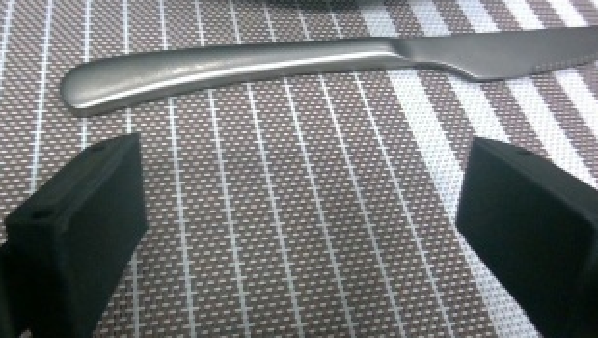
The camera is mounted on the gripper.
Question: What distance separates the knife at pixel (338, 60) from the placemat at pixel (261, 205), in meters?
Answer: approximately 0.062 m

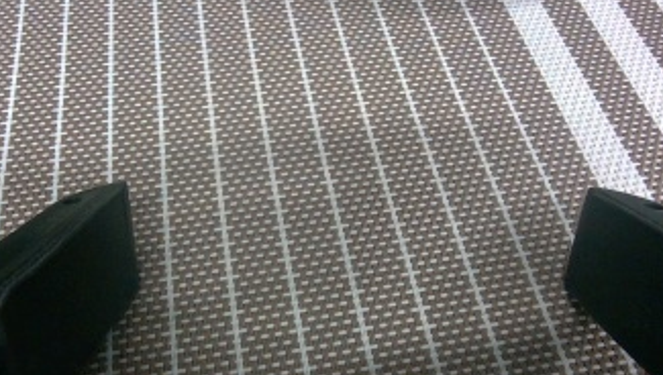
Question: What distance separates the woven mat at pixel (337, 176) from the spot at pixel (625, 96), in meters?
Answer: approximately 0.081 m

